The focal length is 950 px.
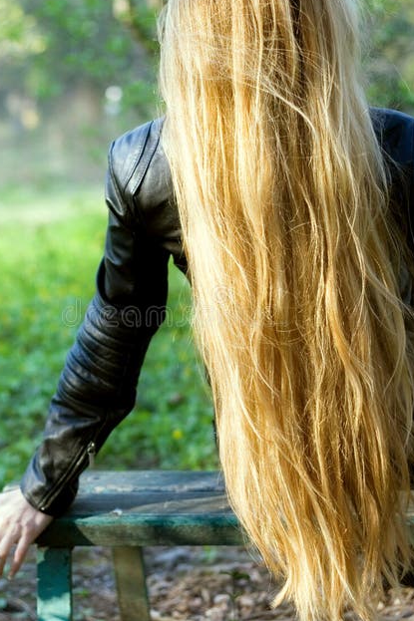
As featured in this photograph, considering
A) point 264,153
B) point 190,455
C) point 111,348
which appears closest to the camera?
point 264,153

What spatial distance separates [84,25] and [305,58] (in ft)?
19.1

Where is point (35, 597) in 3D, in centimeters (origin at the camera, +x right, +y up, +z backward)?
(-58, -98, -323)

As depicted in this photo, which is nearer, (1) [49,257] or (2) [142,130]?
(2) [142,130]

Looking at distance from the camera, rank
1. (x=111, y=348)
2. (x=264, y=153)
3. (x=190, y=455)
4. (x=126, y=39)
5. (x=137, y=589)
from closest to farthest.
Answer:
(x=264, y=153) → (x=111, y=348) → (x=137, y=589) → (x=190, y=455) → (x=126, y=39)

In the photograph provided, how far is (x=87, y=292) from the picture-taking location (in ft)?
25.2

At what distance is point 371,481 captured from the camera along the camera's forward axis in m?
1.91

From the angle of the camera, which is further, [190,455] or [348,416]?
[190,455]

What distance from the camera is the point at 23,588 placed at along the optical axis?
10.8ft

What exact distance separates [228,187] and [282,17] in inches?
12.8

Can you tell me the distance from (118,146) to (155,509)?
2.77ft

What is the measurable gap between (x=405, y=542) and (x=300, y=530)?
0.24 m

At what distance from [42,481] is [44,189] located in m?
16.8

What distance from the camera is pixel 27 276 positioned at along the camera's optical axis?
27.4ft

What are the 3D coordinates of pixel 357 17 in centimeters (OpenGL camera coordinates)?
(29, 57, -187)

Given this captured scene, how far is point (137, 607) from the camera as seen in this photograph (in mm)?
2749

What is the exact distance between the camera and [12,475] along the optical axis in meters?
4.44

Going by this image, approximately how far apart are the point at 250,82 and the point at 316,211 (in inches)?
10.4

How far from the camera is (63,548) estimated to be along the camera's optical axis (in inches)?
88.5

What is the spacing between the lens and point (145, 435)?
15.9ft

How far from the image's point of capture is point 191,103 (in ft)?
5.78

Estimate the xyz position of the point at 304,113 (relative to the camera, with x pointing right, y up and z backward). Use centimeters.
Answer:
(18, 36, -174)

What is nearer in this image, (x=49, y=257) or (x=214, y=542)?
(x=214, y=542)
